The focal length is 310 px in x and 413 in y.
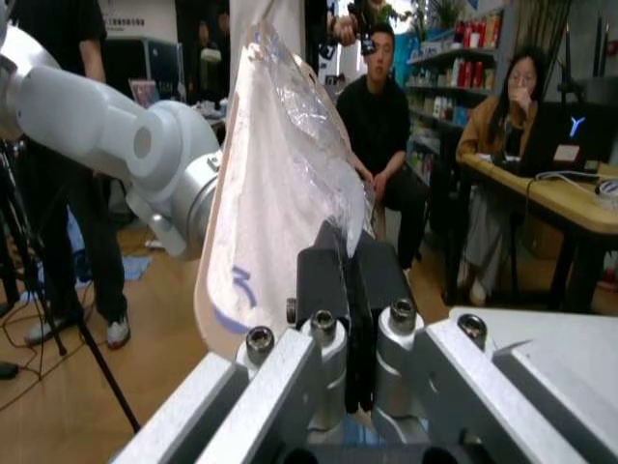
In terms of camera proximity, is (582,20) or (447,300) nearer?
(447,300)

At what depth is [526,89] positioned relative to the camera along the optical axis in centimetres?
164.4

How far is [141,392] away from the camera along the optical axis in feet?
4.644

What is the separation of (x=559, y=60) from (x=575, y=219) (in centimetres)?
259.0

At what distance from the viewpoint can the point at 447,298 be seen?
205.5cm

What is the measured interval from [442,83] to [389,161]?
1320 millimetres

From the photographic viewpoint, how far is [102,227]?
1570 millimetres

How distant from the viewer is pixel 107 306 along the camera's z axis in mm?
1632

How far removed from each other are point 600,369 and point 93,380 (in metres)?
1.788

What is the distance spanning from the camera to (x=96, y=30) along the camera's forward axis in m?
1.374

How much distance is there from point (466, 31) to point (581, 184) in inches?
66.72

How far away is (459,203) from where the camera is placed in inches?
76.43

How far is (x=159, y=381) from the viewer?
1.472 m

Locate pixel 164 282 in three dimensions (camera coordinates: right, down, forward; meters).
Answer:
(-0.978, 0.252, 2.170)

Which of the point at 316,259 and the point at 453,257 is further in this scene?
the point at 453,257

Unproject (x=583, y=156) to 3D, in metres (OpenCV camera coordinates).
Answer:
(1.220, -0.256, 1.358)

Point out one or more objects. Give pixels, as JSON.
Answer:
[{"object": "wrapper", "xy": [280, 193]}]
